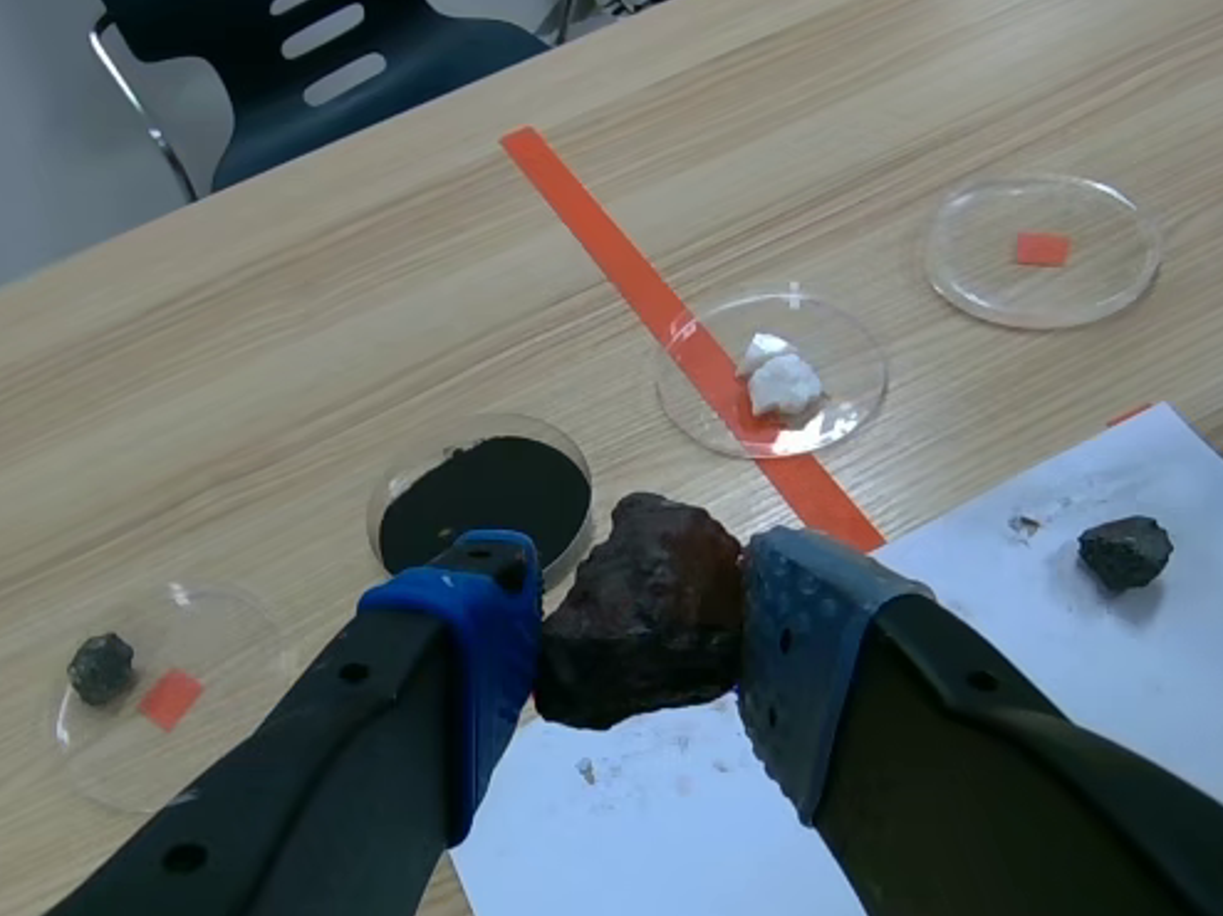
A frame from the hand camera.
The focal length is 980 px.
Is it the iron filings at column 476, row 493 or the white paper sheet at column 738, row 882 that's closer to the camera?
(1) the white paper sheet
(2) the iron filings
(1)
